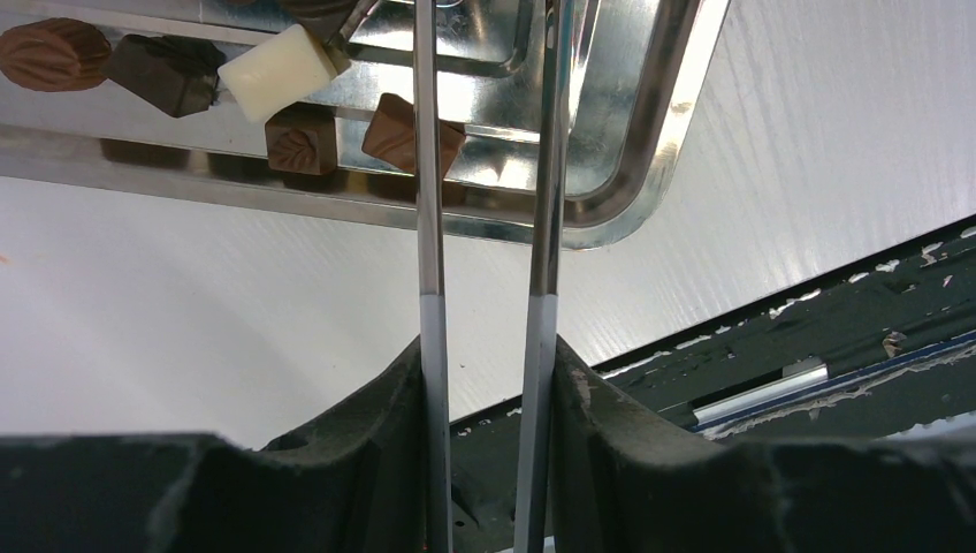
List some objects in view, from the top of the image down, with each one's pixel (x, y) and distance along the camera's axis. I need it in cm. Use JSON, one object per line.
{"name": "brown chocolate candy", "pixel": [52, 54], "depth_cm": 17.3}
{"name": "silver metal tray", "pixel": [640, 66], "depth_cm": 18.2}
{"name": "white chocolate candy", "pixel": [276, 73], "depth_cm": 17.1}
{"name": "brown chocolate candy", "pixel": [176, 75], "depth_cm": 16.6}
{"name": "brown chocolate candy", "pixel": [389, 137], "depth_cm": 18.4}
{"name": "brown chocolate candy", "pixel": [299, 138], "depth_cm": 18.5}

